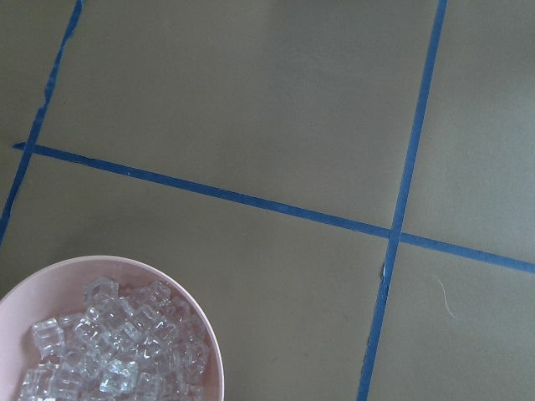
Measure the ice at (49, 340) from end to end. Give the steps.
Real size ≈ 3.0 cm
Endpoints: (43, 321), (54, 353)
Size in the image = sqrt((54 - 43)^2 + (353 - 321)^2) = 34 px
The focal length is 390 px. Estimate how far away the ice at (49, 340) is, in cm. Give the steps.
Distance = focal length * real size / size in the image = 390 * 3.0 / 34 = 34.4 cm
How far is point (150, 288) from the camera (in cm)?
35.9
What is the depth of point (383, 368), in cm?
38.5
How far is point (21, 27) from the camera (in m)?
0.436
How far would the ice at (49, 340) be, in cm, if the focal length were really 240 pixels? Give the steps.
Distance = focal length * real size / size in the image = 240 * 3.0 / 34 = 21.2 cm
